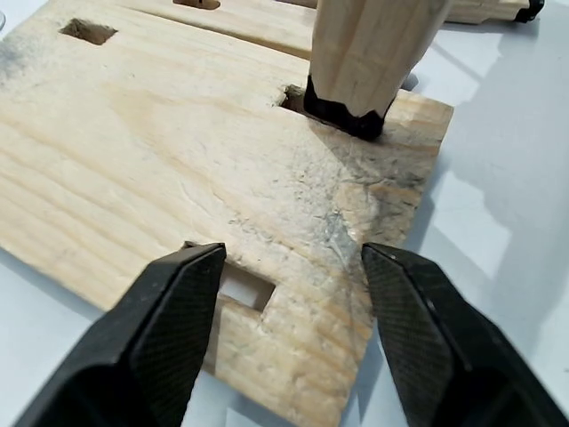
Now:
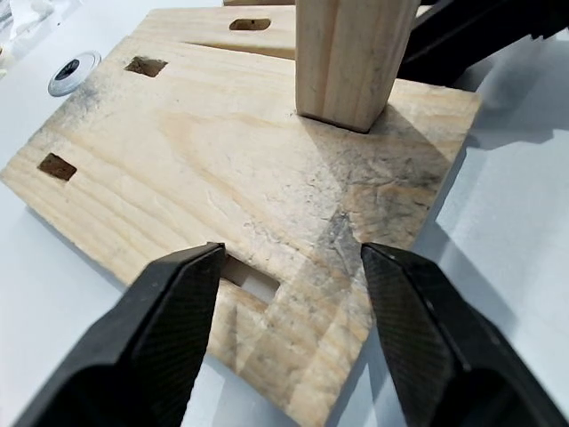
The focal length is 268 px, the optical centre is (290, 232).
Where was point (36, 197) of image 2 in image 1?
out of view
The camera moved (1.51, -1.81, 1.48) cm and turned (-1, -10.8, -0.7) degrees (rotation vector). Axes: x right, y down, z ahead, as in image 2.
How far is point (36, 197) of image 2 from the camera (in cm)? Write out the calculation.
Match in image 1: out of view, so can't triangulate
Depth ≈ 15.4 cm
